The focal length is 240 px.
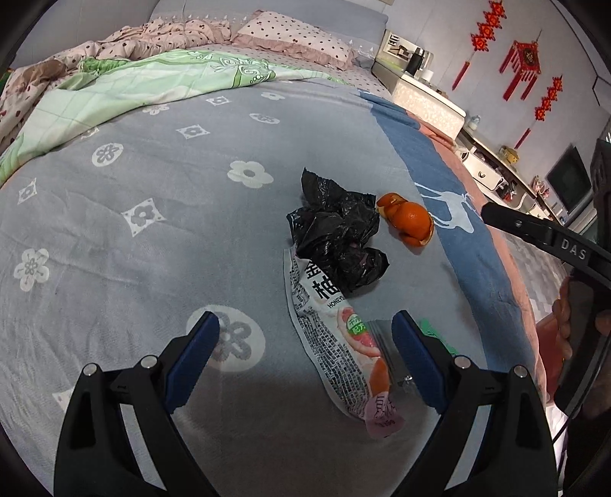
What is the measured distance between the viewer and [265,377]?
119 mm

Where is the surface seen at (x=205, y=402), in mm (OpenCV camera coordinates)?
(-55, 84, 99)

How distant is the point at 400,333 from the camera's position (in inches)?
3.97

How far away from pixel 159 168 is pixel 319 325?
8.55 inches

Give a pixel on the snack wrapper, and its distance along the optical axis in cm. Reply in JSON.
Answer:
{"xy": [336, 344], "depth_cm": 12.4}

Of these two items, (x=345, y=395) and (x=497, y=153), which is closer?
(x=345, y=395)

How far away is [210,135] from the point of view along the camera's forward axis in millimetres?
258

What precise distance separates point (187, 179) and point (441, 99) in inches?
51.40

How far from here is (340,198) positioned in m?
0.210

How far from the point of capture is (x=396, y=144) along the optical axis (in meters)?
0.377

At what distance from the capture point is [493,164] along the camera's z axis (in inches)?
62.71

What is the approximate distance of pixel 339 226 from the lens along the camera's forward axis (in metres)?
0.154

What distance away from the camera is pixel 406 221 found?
22.1cm

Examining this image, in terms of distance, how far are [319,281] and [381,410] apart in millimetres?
85

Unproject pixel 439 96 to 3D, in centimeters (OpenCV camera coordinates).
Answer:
(70.2, -80.5, 90.2)

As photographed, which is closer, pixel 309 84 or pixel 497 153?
pixel 309 84

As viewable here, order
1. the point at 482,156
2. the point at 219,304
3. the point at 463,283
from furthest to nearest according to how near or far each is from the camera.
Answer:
the point at 482,156 > the point at 463,283 > the point at 219,304

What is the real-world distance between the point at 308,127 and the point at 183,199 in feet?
0.759
